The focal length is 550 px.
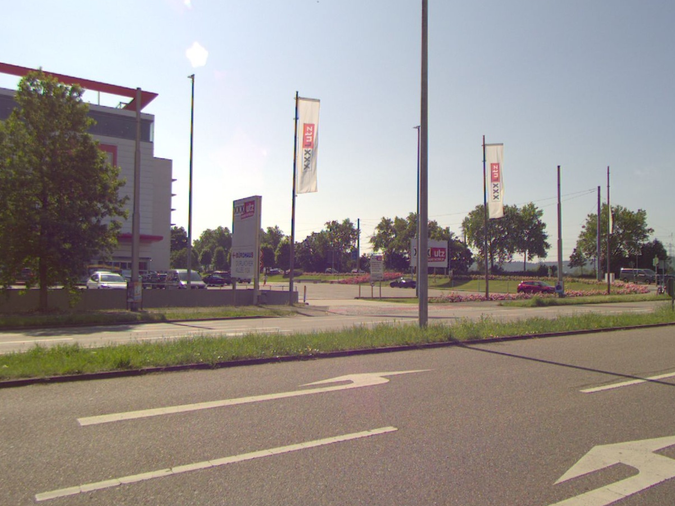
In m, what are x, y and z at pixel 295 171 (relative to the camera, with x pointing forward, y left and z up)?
(30.32, 2.30, 4.32)

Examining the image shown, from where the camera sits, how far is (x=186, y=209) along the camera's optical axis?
111ft

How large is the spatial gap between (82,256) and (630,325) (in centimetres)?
2048

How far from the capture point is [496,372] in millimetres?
7876

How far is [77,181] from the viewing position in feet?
75.2

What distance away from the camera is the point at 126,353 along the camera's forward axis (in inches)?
291

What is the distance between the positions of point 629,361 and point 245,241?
23028mm

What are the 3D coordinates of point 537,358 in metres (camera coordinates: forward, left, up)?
(8.95, -3.19, -1.62)

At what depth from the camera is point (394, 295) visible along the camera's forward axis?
40718mm

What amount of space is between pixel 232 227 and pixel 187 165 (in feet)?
18.8

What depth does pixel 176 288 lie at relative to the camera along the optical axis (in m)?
33.0

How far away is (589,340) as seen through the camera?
11391 millimetres

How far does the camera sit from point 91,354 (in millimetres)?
7637

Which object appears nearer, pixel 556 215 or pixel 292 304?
pixel 292 304

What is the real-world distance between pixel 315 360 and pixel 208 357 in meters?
1.59

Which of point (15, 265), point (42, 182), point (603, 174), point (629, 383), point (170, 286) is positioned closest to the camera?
point (629, 383)

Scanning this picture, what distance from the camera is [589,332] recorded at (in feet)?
40.8

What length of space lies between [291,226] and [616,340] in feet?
68.1

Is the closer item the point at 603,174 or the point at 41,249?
the point at 41,249

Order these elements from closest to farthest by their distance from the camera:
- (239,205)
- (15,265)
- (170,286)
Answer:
(15,265) → (239,205) → (170,286)

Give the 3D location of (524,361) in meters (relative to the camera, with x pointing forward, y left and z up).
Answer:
(8.61, -2.87, -1.62)

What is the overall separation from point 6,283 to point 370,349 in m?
20.9

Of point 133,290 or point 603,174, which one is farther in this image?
point 603,174
